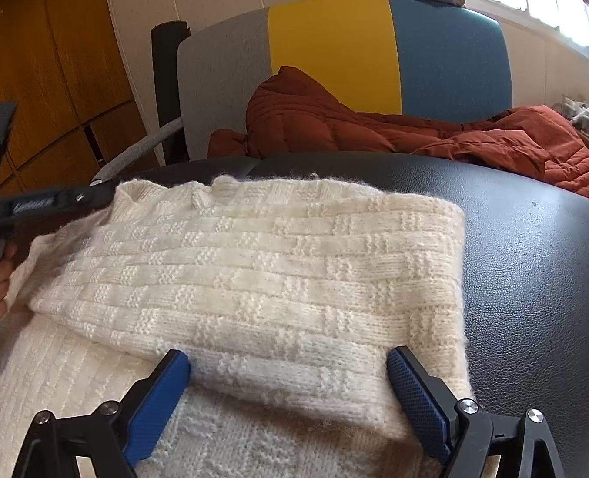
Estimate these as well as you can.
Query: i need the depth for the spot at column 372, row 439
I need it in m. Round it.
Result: 0.08 m
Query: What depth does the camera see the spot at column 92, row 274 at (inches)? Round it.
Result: 6 in
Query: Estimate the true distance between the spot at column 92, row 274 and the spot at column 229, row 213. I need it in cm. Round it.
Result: 12 cm
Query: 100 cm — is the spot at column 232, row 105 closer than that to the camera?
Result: yep
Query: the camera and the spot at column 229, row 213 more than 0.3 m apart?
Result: nope
